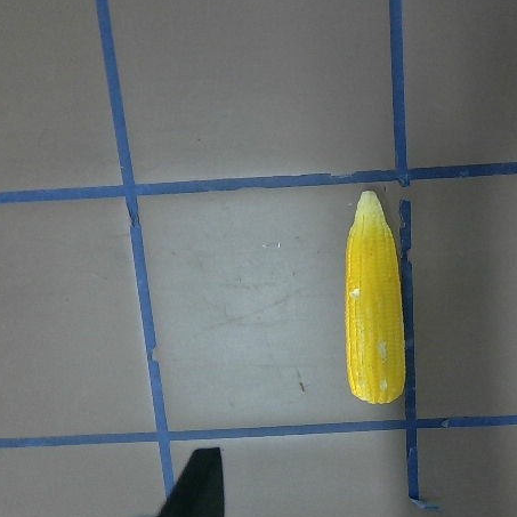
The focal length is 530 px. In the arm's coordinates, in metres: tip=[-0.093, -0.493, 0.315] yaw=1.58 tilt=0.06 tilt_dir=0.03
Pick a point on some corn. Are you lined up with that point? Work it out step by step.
Corn: at (376, 303)
Going straight down, the gripper lands at: (355, 282)
Offset right in the image: about 0.017 m
Offset up in the image: about -0.017 m
Image right, in the arm's axes = (cos(yaw), sin(yaw)) = (cos(1.58), sin(1.58)) = (-0.009, 1.000)
Image up, in the arm's axes = (-sin(yaw), cos(yaw)) = (-1.000, -0.009)
Move = offset right * image right + offset up * image up = 0.017 * (-0.009, 1.000) + (-0.017) * (-1.000, -0.009) = (0.017, 0.017) m
New position = tip + move = (-0.093, -0.493) + (0.017, 0.017) = (-0.076, -0.476) m
Distance to move = sqrt(0.017^2 + 0.017^2) = 0.024 m
Lined up (within 0.02 m)? 0.024 >= 0.02, so no
